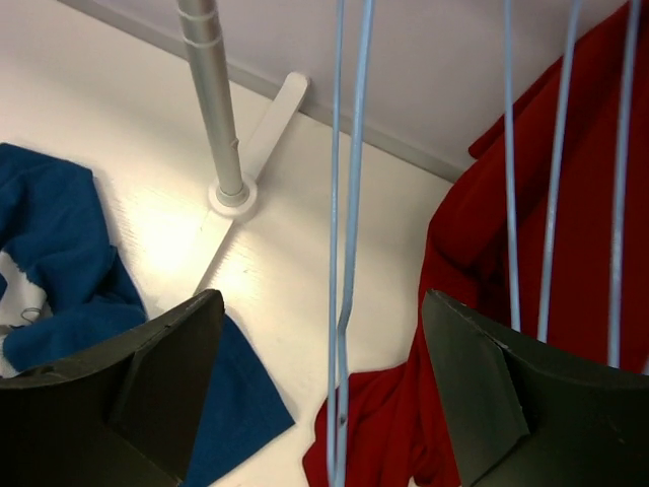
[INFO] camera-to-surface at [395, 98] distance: 458 mm
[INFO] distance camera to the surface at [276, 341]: 428 mm
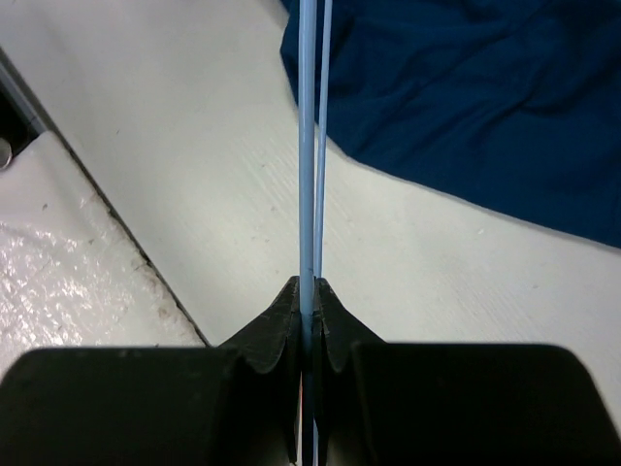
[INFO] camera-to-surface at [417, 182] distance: 281 mm
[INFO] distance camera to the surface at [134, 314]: 312 mm
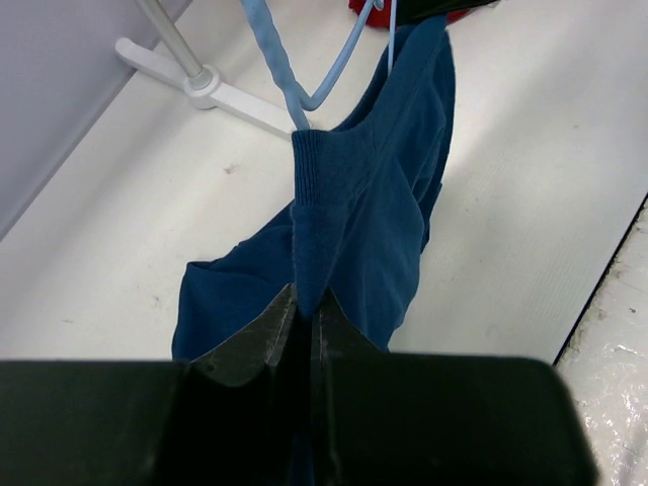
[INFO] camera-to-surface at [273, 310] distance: 115 mm
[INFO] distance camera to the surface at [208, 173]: 539 mm
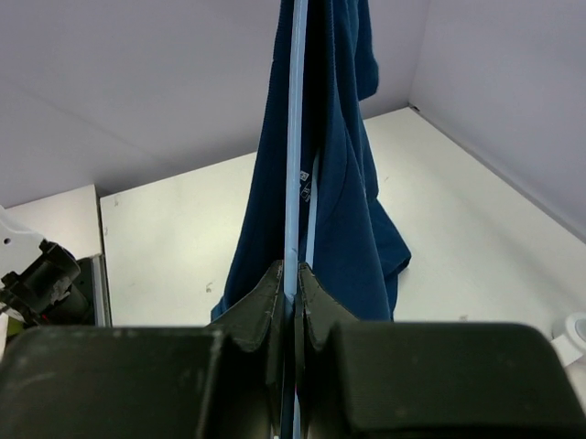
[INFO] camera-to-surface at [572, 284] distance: 509 mm
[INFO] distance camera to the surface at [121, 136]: 653 mm
